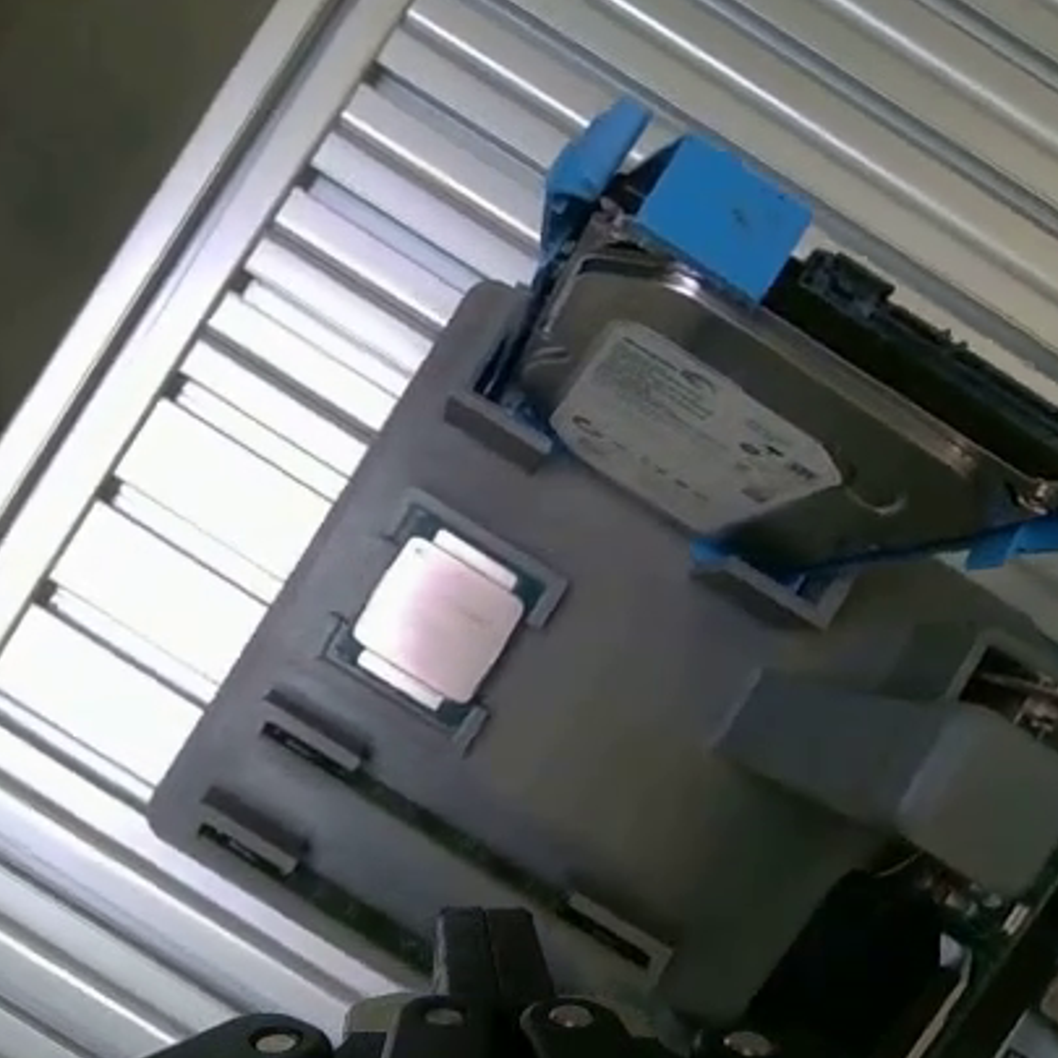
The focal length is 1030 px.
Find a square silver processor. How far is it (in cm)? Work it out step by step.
Location: (434, 630)
Edges: (399, 687), (479, 553)
Size in the image = √((479 − 399)² + (687 − 553)²) = 156 px
True size ≈ 4.8 cm
Depth = focal length × true size / size in the image = 1030 × 4.8 / 156 = 31.7 cm
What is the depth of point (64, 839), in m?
0.34
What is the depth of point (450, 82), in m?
0.34
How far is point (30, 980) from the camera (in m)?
0.34
